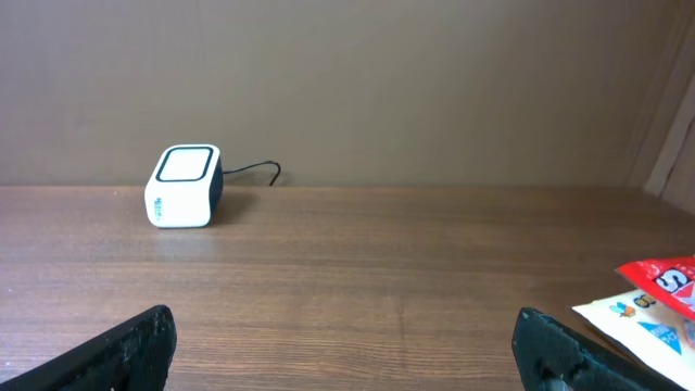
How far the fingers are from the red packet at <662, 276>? 32.2 centimeters.
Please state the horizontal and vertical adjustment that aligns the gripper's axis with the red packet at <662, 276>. Right 25.8 centimeters, down 10.7 centimeters.
